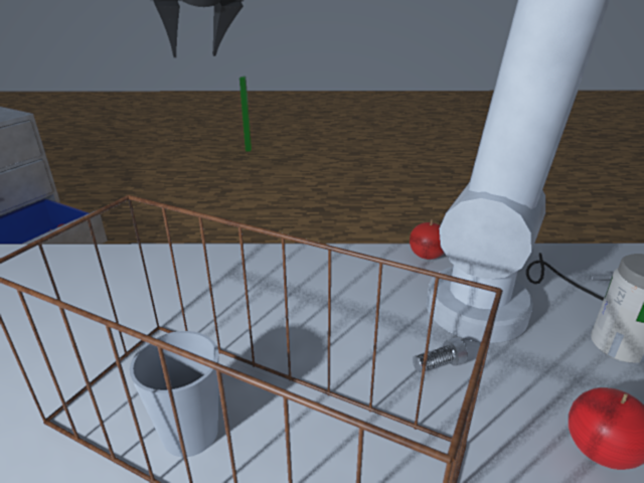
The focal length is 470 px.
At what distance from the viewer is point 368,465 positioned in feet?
1.50

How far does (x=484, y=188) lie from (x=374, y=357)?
23.1 cm

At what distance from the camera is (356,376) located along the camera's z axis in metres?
0.56

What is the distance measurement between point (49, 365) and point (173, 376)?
11.3cm

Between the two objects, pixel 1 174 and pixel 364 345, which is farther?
pixel 1 174

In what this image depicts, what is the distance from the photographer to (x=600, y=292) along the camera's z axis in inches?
27.50

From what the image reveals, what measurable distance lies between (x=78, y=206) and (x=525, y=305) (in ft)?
8.21

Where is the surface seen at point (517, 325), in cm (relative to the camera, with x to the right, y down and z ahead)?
(24.6, 10.6, 59.6)

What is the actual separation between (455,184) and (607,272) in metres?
2.13

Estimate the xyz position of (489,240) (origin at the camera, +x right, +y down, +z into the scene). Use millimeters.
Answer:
(192, -1, 544)

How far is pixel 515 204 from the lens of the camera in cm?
52.6

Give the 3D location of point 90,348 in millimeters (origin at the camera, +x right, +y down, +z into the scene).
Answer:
(-292, 135, 597)

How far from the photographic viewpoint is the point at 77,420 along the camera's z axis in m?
0.50

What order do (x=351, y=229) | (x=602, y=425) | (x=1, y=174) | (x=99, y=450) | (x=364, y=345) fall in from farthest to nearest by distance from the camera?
(x=351, y=229)
(x=1, y=174)
(x=364, y=345)
(x=99, y=450)
(x=602, y=425)

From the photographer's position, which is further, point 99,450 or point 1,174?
point 1,174

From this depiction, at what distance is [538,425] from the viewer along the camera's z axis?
1.631 ft

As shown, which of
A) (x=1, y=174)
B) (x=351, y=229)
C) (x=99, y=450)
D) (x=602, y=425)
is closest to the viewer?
(x=602, y=425)

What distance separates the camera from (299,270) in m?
0.75

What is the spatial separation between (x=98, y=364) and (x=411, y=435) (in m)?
0.38

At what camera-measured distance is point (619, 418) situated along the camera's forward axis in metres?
0.43

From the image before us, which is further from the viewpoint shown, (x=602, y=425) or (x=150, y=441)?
(x=150, y=441)

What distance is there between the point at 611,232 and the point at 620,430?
7.197 feet

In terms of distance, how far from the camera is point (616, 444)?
1.381 ft
